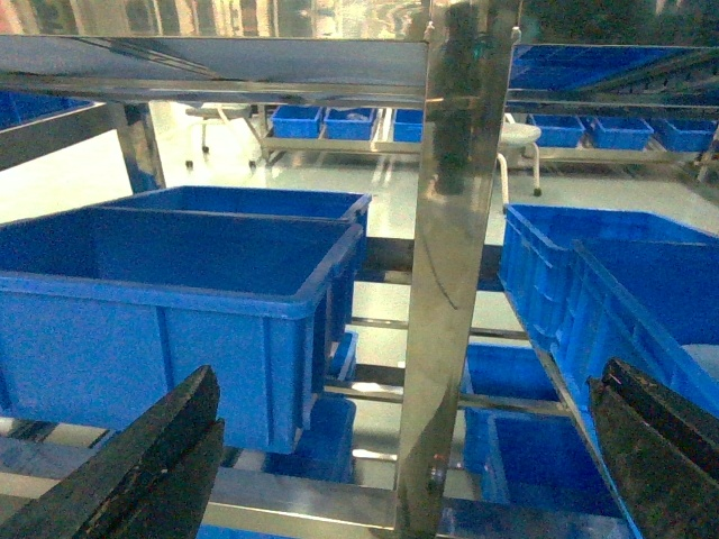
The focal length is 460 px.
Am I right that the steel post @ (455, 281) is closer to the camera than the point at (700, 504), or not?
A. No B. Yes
A
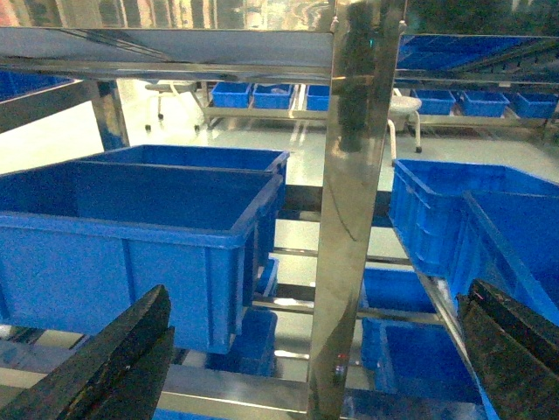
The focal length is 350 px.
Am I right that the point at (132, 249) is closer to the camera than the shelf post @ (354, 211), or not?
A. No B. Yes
A
